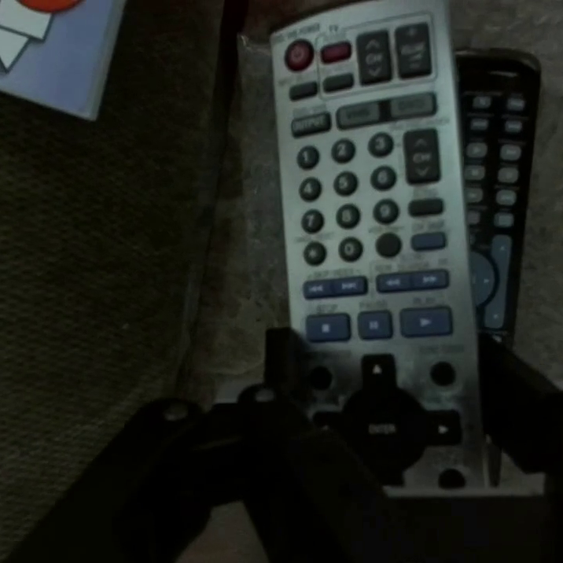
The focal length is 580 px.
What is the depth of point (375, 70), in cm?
15.3
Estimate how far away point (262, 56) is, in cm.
26.5
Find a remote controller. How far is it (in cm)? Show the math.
Pixel: (367, 108)
Endpoints: (286, 256), (468, 242)
Span in pixels = √((468 − 286)² + (256 − 242)²) = 183 px
Physical span ≈ 4.9 cm
Distance = focal length × physical span / span in pixels = 580 × 4.9 / 183 = 15.5 cm
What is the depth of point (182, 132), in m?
0.23
